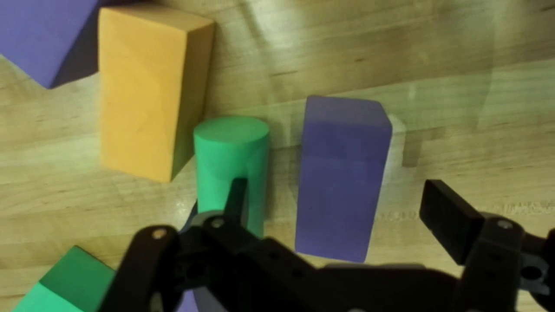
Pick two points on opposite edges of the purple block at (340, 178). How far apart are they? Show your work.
Real span ~ 3.5 cm
Endpoints: (299, 173), (381, 183)
Span in pixels = sqrt((381 - 299)**2 + (183 - 173)**2) = 83 px
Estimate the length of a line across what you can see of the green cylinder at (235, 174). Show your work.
Real span ~ 3.5 cm
Endpoints: (196, 172), (266, 177)
Span in pixels = sqrt((266 - 196)**2 + (177 - 172)**2) = 70 px
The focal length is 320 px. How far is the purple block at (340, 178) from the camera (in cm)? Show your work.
Depth = focal length * real span / span in pixels = 320 * 3.5 / 83 = 13.5 cm
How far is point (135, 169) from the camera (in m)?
0.154
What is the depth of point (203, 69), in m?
0.157
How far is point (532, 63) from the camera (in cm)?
14.8
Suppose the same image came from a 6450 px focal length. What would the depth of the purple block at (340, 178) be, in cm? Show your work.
Depth = focal length * real span / span in pixels = 6450 * 3.5 / 83 = 272.0 cm
